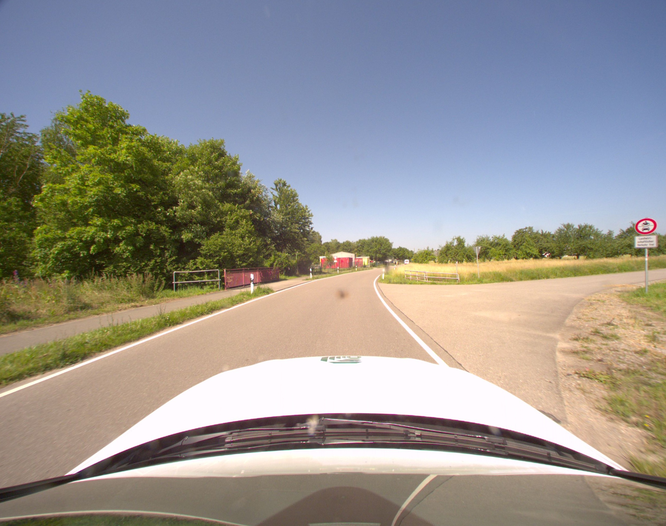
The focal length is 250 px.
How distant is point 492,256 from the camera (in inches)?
2448

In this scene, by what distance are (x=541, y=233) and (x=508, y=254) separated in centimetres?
1101

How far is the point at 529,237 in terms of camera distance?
58.6 m

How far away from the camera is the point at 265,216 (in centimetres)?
2949

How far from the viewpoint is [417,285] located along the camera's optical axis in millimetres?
17626

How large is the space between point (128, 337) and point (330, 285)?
1312 cm

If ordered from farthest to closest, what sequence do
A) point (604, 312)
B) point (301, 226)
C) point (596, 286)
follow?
point (301, 226) → point (596, 286) → point (604, 312)

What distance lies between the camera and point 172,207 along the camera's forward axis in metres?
16.9

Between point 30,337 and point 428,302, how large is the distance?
1099 cm

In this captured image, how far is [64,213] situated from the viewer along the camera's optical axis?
47.0 feet

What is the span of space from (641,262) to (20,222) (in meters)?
74.3

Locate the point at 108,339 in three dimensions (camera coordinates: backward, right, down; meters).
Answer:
(-4.90, -4.51, 1.51)

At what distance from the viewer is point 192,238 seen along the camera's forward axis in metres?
17.3

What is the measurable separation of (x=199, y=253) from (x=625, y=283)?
26.9m

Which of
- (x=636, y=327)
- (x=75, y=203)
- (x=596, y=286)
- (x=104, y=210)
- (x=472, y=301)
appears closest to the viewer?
(x=636, y=327)

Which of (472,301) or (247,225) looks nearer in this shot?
(472,301)

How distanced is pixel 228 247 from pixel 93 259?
27.4 feet

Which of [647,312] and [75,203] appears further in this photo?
[75,203]

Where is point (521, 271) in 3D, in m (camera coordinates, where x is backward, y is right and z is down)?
(-29.78, 22.04, 1.23)

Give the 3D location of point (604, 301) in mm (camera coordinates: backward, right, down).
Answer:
(-8470, 9074, 1339)

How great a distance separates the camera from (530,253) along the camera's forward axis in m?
57.2

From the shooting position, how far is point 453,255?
62123 mm

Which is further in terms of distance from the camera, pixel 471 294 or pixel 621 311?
pixel 471 294
